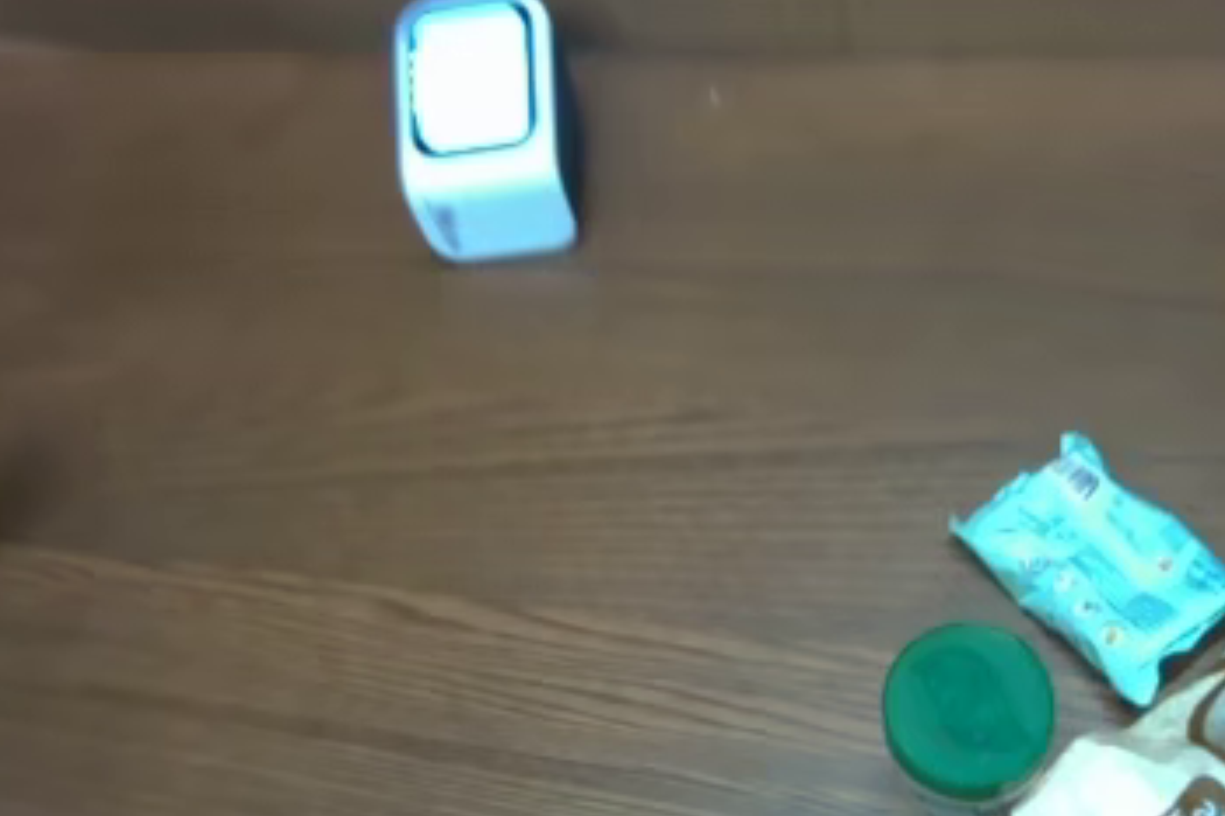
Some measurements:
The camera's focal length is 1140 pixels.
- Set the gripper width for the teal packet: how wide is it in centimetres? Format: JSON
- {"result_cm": 7.0}
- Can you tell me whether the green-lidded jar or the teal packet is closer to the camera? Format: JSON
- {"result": "green-lidded jar"}
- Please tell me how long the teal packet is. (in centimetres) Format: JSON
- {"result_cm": 11.5}
